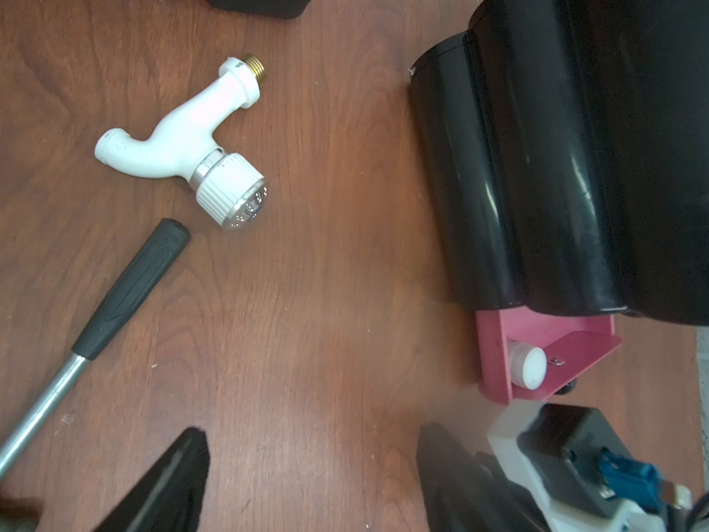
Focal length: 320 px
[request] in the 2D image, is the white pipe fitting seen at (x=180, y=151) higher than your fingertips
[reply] Yes.
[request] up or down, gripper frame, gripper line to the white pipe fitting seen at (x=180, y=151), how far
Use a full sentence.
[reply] In the tool frame, the up-or-down offset from the tool line to the white pipe fitting seen at (x=180, y=151) is 5.4 cm up.
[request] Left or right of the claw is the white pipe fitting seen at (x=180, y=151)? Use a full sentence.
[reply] Aligning the TCP with the white pipe fitting seen at (x=180, y=151) requires a shift to the left.
